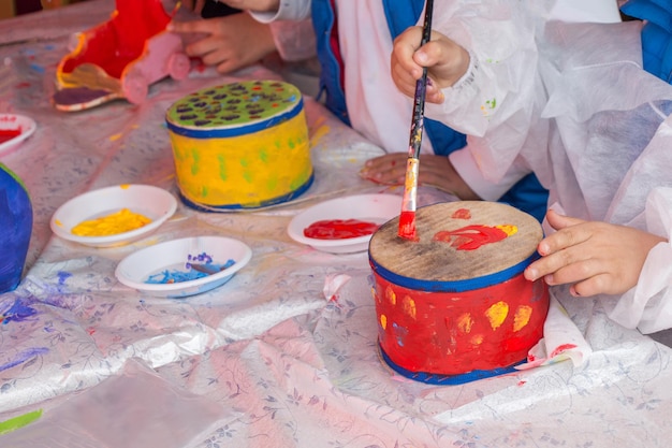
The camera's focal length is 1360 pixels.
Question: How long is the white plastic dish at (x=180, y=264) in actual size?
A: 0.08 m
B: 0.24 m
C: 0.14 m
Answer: C

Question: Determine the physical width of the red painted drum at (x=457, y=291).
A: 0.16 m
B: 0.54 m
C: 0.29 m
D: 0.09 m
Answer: A

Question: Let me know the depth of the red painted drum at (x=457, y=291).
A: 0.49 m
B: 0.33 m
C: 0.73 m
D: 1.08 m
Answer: D

